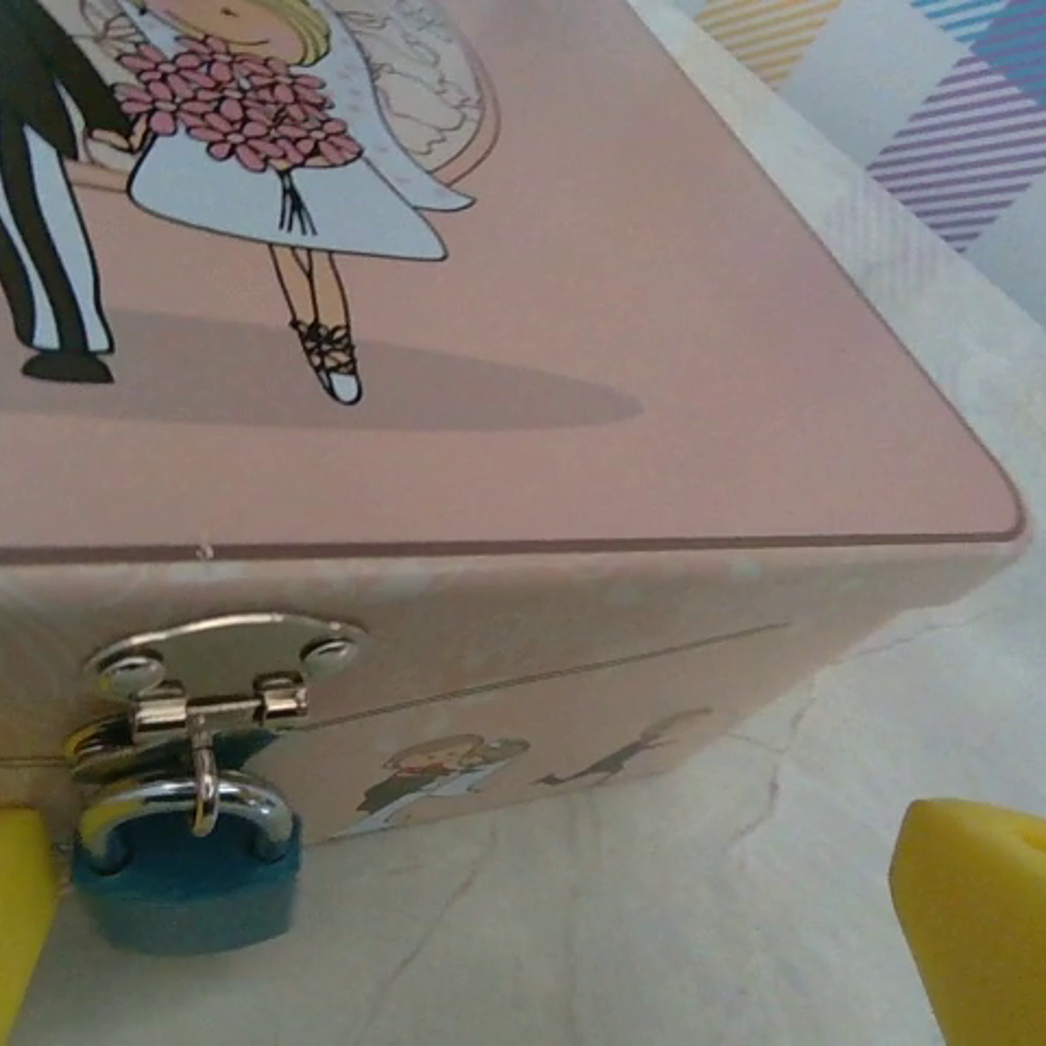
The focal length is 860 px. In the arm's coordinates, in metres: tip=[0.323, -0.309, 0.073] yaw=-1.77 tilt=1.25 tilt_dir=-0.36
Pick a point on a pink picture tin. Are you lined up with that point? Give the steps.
Pink picture tin: at (694, 371)
Where the gripper would land, going straight down: (318, 980)
Gap right in the image ≈ 0.015 m
Gap up in the image ≈ 0.051 m
Image right, in the arm's axes = (cos(yaw), sin(yaw)) = (cos(-1.77), sin(-1.77)) = (-0.198, -0.980)
Image up, in the arm's axes = (-sin(yaw), cos(yaw)) = (0.980, -0.198)
Move = gap right · image right + gap up · image up = 0.015 · (-0.198, -0.980) + 0.051 · (0.980, -0.198) = (0.047, -0.025) m
New position = tip + move = (0.323, -0.309) + (0.047, -0.025) = (0.370, -0.334) m
Length of the move = √(0.047² + (-0.025)²) = 0.053 m
Lined up (within 0.02 m)? 0.053 ≥ 0.02, so no
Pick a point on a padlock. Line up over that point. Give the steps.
Padlock: at (188, 864)
Where the gripper would land, going straight down: (318, 980)
Gap right in the image ≈ -0.027 m
Gap up in the image ≈ -0.001 m
Image right, in the arm's axes = (cos(yaw), sin(yaw)) = (cos(-1.77), sin(-1.77)) = (-0.198, -0.980)
Image up, in the arm's axes = (-sin(yaw), cos(yaw)) = (0.980, -0.198)
Move = gap right · image right + gap up · image up = -0.027 · (-0.198, -0.980) + (-0.001) · (0.980, -0.198) = (0.004, 0.027) m
New position = tip + move = (0.323, -0.309) + (0.004, 0.027) = (0.327, -0.282) m
Length of the move = √(0.004² + 0.027²) = 0.027 m
Lined up before the move (within 0.02 m)? 0.027 ≥ 0.02, so no
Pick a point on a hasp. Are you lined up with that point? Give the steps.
Hasp: at (223, 654)
Where the gripper would land, going straight down: (318, 980)
Gap right in the image ≈ -0.032 m
Gap up in the image ≈ 0.004 m
Image right, in the arm's axes = (cos(yaw), sin(yaw)) = (cos(-1.77), sin(-1.77)) = (-0.198, -0.980)
Image up, in the arm's axes = (-sin(yaw), cos(yaw)) = (0.980, -0.198)
Move = gap right · image right + gap up · image up = -0.032 · (-0.198, -0.980) + 0.004 · (0.980, -0.198) = (0.010, 0.031) m
New position = tip + move = (0.323, -0.309) + (0.010, 0.031) = (0.333, -0.278) m
Length of the move = √(0.010² + 0.031²) = 0.033 m
Lined up (within 0.02 m)? 0.033 ≥ 0.02, so no
